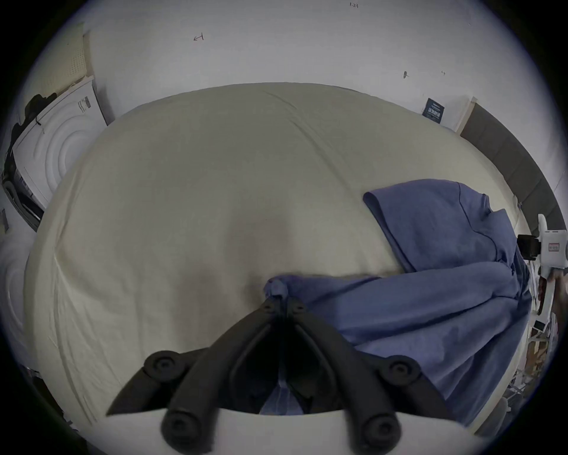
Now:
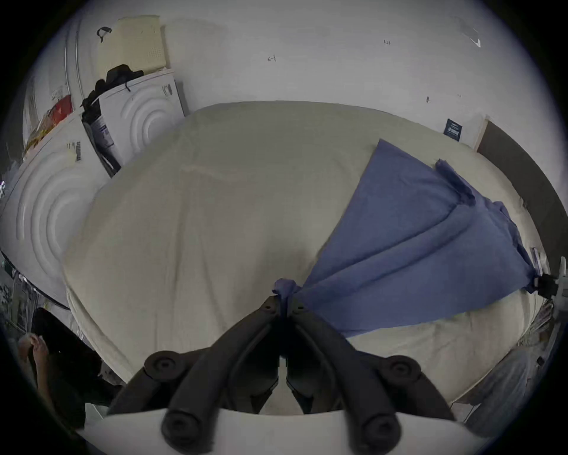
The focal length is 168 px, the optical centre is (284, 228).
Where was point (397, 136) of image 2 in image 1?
[370, 125]
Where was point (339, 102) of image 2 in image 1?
[288, 80]
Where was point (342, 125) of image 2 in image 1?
[272, 114]
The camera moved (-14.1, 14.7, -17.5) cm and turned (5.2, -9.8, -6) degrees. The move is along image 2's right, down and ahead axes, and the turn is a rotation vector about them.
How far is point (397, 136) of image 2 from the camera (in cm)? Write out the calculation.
Same point in image 1: (370, 125)
Lens distortion: too large to triangulate
Depth ≈ 43.1 cm
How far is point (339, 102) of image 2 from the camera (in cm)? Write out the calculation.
Same point in image 1: (288, 80)
Lens distortion: too large to triangulate
Depth ≈ 77.4 cm
